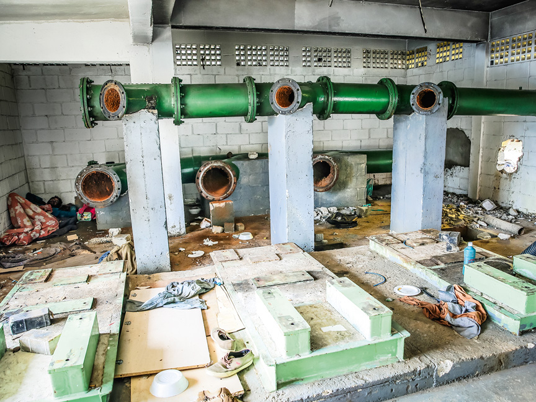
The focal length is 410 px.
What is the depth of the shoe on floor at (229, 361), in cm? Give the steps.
Edge pixels: (208, 374), (251, 350)
Physical span ≈ 30.6 cm
Span in pixels = √((251 - 208)² + (374 - 350)²) = 49 px
Distance = focal length × physical span / span in pixels = 410 × 30.6 / 49 = 256.0 cm
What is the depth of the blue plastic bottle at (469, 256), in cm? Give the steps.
Edge pixels: (470, 241), (463, 274)
Physical span ≈ 31.2 cm
Span in pixels = √((470 - 463)² + (274 - 241)²) = 34 px
Distance = focal length × physical span / span in pixels = 410 × 31.2 / 34 = 376.2 cm
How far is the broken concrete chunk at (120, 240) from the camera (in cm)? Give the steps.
Edge pixels: (112, 242), (130, 235)
Physical span ≈ 28.8 cm
Span in pixels = √((130 - 112)² + (242 - 235)²) = 19 px
Distance = focal length × physical span / span in pixels = 410 × 28.8 / 19 = 621.5 cm
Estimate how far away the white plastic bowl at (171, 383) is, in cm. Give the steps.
Edge pixels: (151, 384), (188, 384)
Physical span ≈ 21.3 cm
Span in pixels = 188 - 151 = 37 px
Distance = focal length × physical span / span in pixels = 410 × 21.3 / 37 = 236.0 cm
